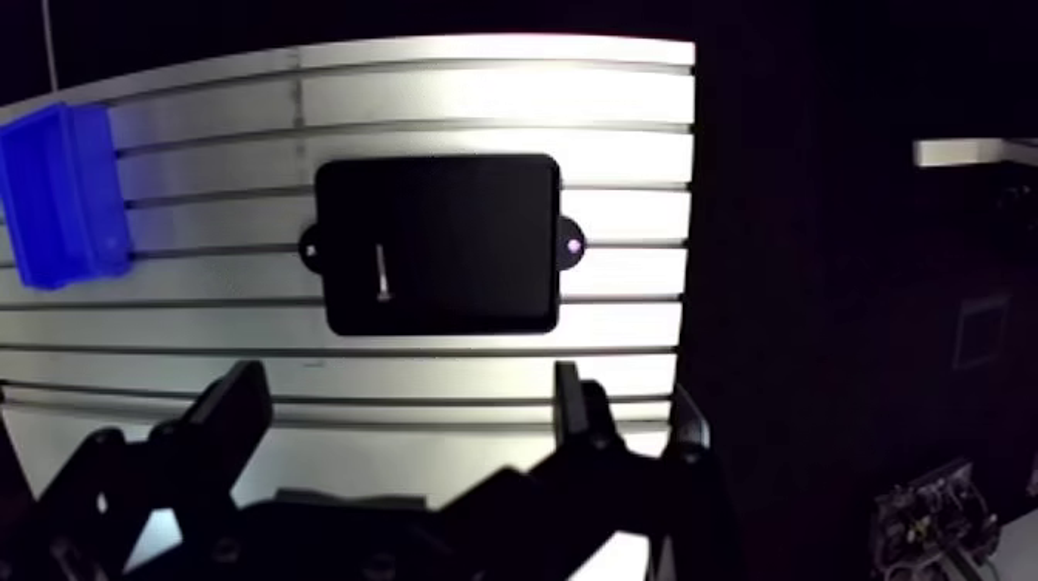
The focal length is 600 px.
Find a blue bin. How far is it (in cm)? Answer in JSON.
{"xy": [59, 193], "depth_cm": 45.8}
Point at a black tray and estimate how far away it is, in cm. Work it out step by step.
Position in the image: (464, 232)
Edge pixels: (440, 157), (441, 334)
Size in the image = √((441 − 440)² + (334 − 157)²) = 177 px
True size ≈ 15.0 cm
Depth = focal length × true size / size in the image = 600 × 15.0 / 177 = 50.8 cm
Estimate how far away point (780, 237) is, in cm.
147.2
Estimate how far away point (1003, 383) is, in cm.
167.4
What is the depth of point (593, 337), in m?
0.52
